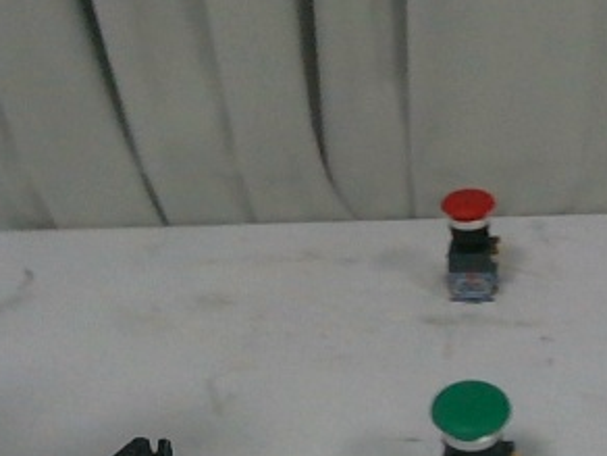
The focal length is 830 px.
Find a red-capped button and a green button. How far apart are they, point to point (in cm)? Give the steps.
Red-capped button: pixel (466, 205), depth ≈ 58.0 cm
Green button: pixel (470, 411), depth ≈ 39.6 cm
Difference in the image plane ≈ 11.0 cm
Depth difference = 58.0 - 39.6 = 18.4 cm
Straight-line distance = sqrt(difference in the image plane^2 + depth difference^2) = sqrt(11.0^2 + 18.4^2) = 21.4 cm
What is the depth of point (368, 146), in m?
0.680
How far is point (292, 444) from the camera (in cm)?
49.9
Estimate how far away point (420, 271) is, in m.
0.650
